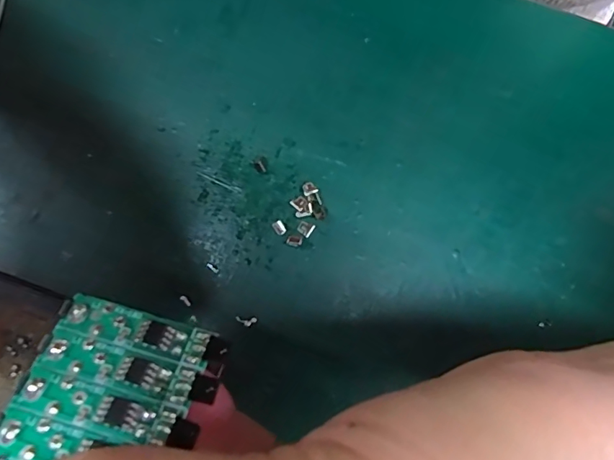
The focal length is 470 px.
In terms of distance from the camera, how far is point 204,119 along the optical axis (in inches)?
7.33

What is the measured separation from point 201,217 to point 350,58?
86mm

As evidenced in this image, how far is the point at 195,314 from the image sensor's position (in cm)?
17.3

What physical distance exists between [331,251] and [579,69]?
12.3cm

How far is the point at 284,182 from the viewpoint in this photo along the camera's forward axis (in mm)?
181

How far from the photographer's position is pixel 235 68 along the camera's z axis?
7.42 inches

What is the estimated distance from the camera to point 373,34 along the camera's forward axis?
0.19m

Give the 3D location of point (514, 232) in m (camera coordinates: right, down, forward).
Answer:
(0.077, 0.001, 0.176)

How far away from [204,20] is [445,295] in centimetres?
14.6

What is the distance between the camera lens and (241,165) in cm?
18.3

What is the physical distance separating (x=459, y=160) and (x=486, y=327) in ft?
0.21

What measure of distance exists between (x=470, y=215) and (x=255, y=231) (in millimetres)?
81

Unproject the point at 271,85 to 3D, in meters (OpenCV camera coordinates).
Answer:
(-0.014, -0.058, 0.188)

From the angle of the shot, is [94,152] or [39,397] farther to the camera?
[94,152]

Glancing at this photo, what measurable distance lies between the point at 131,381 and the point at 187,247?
89 mm

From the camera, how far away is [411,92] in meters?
0.19

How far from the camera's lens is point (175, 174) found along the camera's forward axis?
0.602ft

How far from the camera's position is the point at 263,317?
17.3 cm

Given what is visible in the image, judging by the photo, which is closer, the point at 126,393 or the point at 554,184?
the point at 126,393

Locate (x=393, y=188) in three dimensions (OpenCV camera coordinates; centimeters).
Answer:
(3.3, -1.6, 18.1)

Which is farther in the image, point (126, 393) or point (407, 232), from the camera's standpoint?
point (407, 232)
